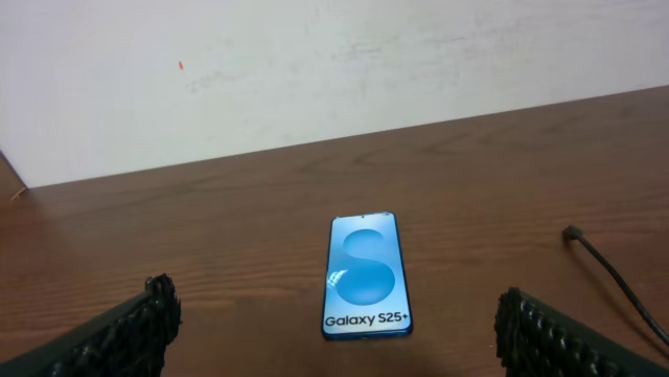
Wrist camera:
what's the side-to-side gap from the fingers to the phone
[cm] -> right 2.6
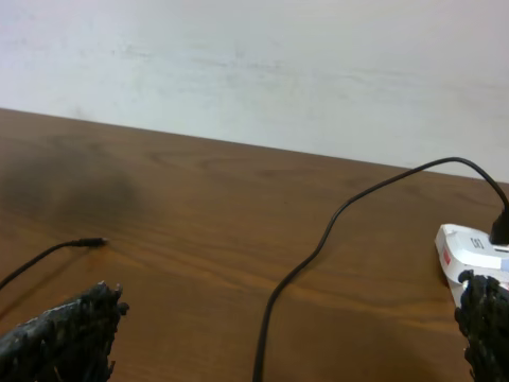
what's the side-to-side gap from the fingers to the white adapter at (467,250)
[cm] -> right 17.1
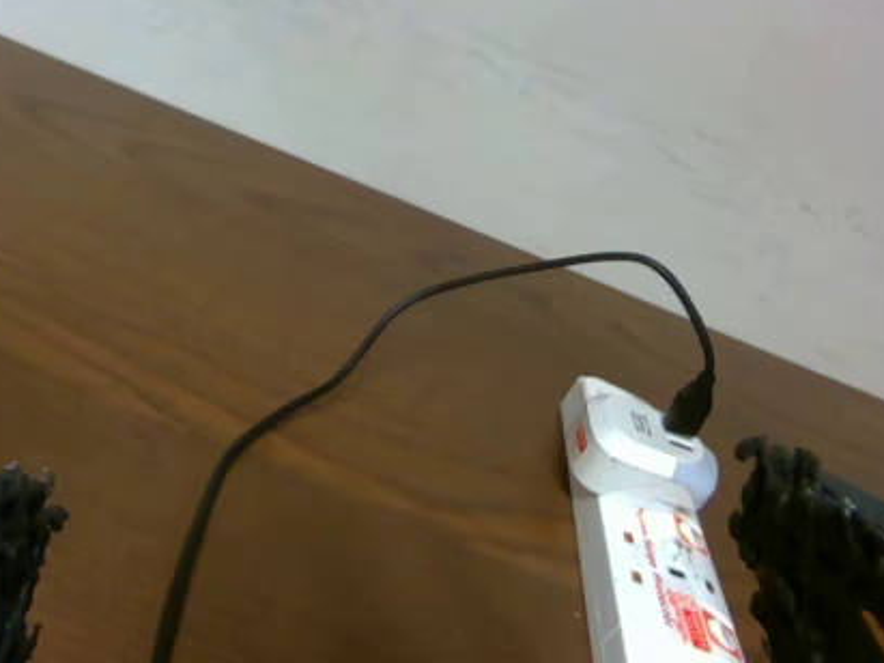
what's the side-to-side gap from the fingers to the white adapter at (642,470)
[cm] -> right 12.8
